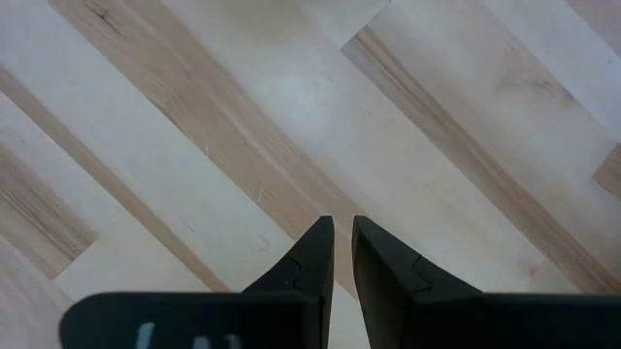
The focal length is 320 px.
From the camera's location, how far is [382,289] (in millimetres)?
74

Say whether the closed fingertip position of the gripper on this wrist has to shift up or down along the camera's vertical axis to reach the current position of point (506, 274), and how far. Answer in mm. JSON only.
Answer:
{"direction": "down", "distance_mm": 37}

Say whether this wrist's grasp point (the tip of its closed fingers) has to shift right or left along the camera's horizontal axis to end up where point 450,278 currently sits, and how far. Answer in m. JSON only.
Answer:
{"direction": "right", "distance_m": 0.017}

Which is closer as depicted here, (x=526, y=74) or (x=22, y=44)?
(x=22, y=44)

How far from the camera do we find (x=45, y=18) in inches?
5.88

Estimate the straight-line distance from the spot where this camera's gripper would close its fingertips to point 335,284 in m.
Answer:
0.061

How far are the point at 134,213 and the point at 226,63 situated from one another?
86 millimetres

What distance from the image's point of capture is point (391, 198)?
0.544 ft

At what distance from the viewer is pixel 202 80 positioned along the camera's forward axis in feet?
0.516

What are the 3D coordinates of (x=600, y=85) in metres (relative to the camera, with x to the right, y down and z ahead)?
(0.175, -0.054, 0.191)

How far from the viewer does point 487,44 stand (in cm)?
18.3

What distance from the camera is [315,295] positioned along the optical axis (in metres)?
0.057

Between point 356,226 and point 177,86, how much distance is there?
116 mm

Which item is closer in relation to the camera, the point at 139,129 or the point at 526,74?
the point at 139,129

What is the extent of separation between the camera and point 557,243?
0.581 ft

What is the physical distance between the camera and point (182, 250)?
0.148 m

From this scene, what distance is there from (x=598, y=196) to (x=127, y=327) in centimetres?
24.0

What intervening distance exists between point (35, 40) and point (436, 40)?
0.205 meters

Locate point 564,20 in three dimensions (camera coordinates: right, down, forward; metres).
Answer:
(0.154, -0.095, 0.192)

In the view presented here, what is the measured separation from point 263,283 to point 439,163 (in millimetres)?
137

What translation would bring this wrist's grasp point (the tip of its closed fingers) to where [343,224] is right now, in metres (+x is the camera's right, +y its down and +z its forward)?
(0.004, 0.007, 0.052)

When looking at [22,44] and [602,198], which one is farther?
[602,198]

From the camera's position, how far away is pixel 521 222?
0.175 meters

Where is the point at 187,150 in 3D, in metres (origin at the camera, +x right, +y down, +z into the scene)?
(-0.062, -0.012, 0.153)
